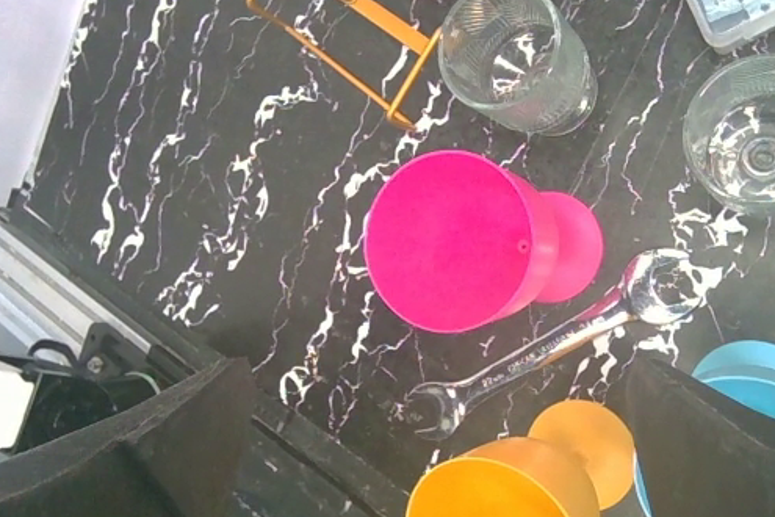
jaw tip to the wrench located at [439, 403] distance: 35 centimeters
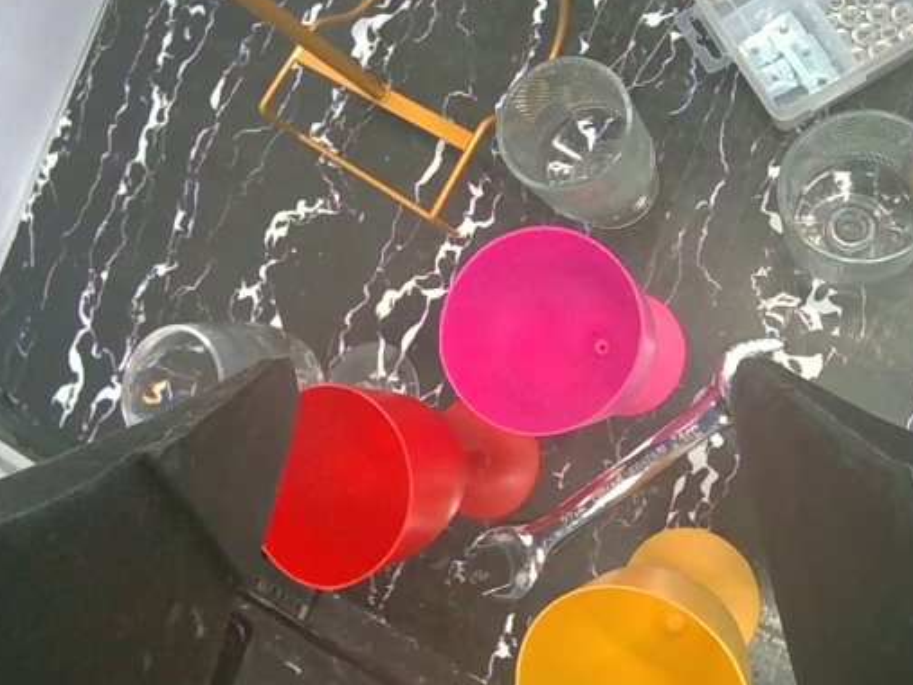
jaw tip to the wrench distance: 34 centimeters
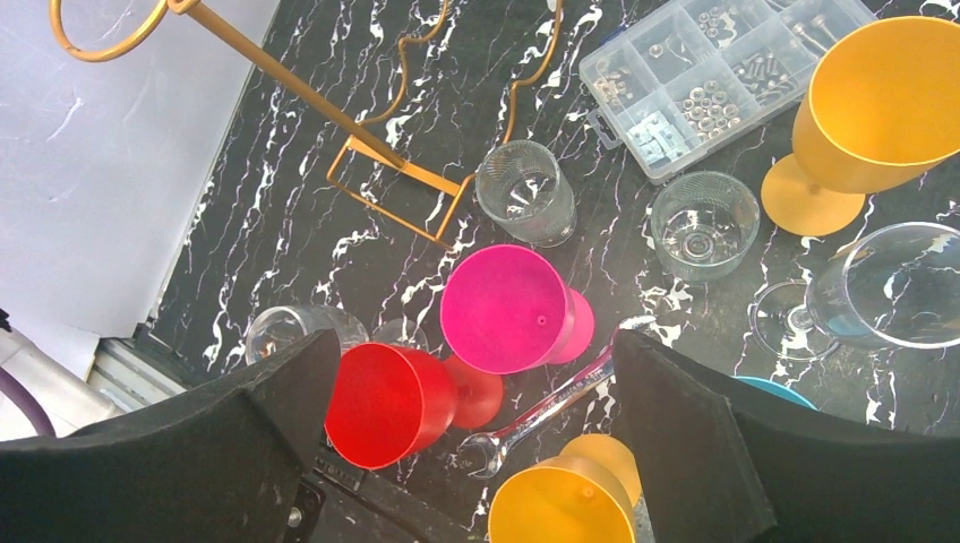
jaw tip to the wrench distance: 35 centimeters
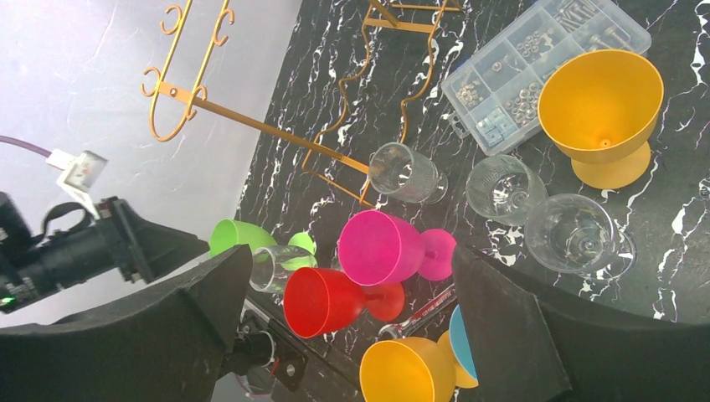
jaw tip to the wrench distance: 40 centimeters
